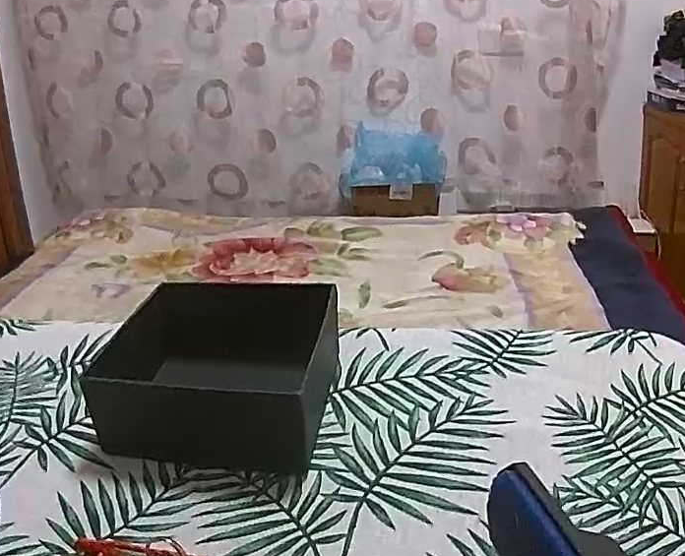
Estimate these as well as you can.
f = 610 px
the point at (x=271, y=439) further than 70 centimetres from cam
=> no
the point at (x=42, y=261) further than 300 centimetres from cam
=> no
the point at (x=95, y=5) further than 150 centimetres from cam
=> yes
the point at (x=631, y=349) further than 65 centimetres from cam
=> no
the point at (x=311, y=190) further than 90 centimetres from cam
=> yes
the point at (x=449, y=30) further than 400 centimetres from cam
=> no
